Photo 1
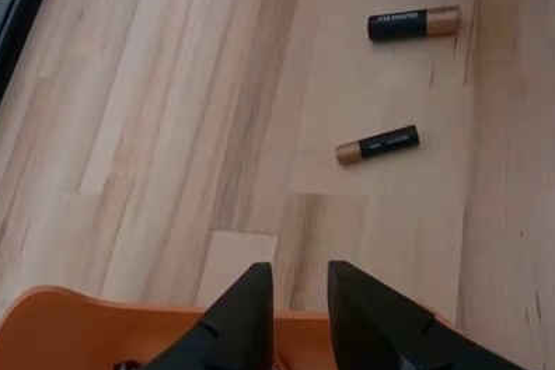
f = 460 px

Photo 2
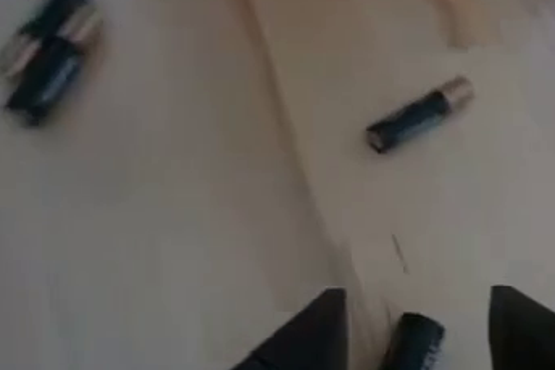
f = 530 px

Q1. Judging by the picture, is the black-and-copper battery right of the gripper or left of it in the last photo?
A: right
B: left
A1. A

